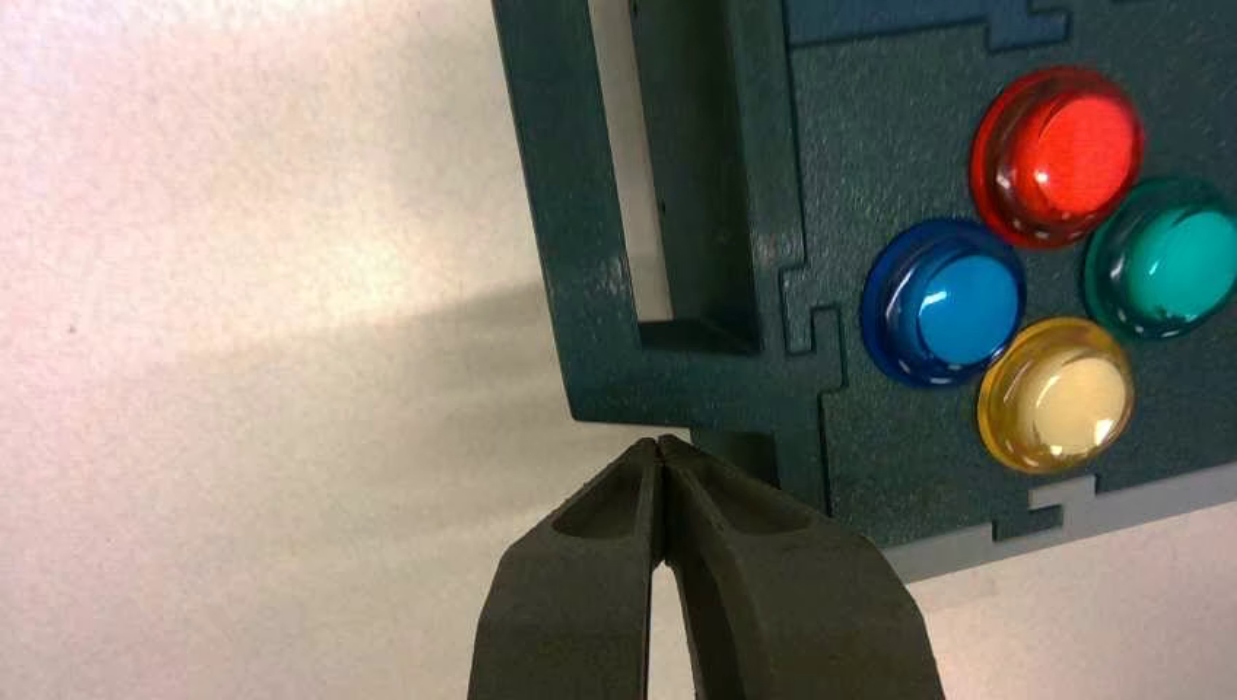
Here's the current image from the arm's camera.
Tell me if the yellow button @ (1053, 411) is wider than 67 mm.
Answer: no
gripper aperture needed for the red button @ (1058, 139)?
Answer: 30 mm
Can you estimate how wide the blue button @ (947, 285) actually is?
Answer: 30 mm
